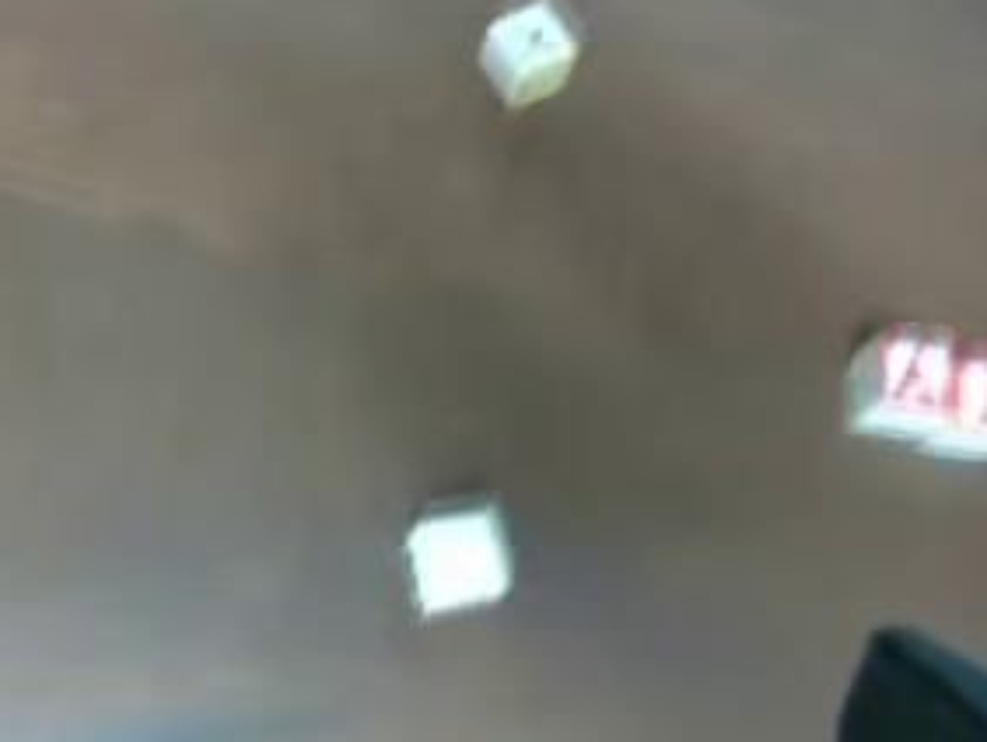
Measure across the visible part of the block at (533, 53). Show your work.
Real size ≈ 4.4 cm
Opposite edges: (510, 5), (553, 92)
Size in the image = √((553 - 510)² + (92 - 5)²) = 97 px
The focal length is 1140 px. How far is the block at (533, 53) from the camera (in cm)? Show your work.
Depth = focal length × real size / size in the image = 1140 × 4.4 / 97 = 51.7 cm
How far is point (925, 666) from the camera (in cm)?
8.4
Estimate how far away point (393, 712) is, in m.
0.420
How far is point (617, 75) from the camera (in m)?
0.535
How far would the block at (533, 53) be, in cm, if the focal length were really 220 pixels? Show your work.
Depth = focal length × real size / size in the image = 220 × 4.4 / 97 = 10.0 cm
